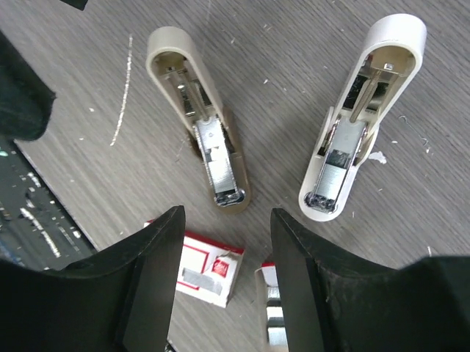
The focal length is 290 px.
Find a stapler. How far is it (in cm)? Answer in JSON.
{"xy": [389, 61], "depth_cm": 11.0}
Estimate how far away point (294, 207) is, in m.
0.184
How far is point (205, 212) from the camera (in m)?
0.197
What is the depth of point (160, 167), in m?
0.202
